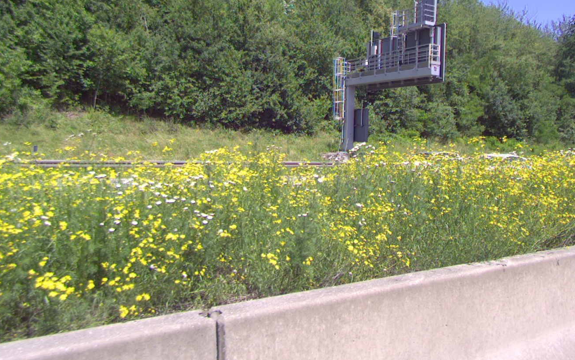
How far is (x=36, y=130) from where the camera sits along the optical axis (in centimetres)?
2358

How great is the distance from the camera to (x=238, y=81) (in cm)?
3196

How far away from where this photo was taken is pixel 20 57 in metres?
28.5

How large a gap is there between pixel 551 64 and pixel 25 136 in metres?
79.1

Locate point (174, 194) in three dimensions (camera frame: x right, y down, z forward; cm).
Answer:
(-59, 7, 225)

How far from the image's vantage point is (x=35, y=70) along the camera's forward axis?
2962 centimetres

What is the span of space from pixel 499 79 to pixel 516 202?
58866mm

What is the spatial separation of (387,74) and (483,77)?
37.0m

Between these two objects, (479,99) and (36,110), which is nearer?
(36,110)

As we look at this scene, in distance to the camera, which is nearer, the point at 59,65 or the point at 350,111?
the point at 59,65

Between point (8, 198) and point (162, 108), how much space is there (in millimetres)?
32806

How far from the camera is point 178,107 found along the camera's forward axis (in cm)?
3157

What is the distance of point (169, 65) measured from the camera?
1253 inches

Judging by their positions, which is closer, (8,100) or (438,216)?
(438,216)

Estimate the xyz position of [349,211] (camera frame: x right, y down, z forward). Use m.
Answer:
(0.41, 0.20, 2.90)

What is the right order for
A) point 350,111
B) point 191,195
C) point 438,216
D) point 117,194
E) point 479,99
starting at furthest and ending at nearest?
point 479,99 > point 350,111 > point 438,216 > point 191,195 > point 117,194

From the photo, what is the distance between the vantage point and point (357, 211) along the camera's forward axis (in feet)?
10.8

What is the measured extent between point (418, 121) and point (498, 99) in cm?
1499

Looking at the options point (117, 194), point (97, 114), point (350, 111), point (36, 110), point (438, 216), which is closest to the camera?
point (117, 194)

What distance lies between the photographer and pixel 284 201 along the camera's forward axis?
123 inches

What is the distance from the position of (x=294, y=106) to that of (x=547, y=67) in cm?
6002

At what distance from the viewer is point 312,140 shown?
3273cm

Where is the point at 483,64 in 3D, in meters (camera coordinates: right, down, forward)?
(24.18, -13.66, 52.85)
